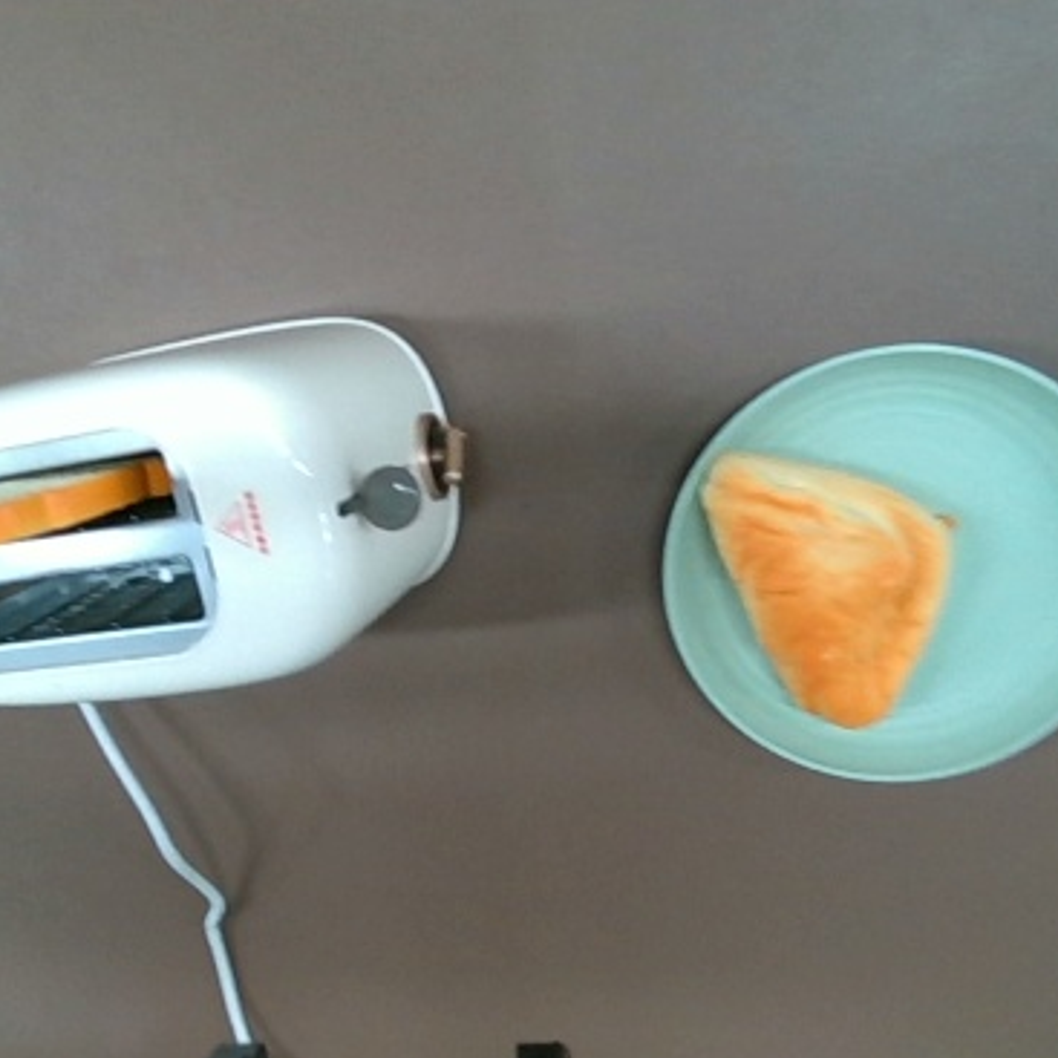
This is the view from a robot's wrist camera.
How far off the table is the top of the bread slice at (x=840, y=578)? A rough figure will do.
5 centimetres
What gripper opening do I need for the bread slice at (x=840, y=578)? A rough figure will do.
11 centimetres
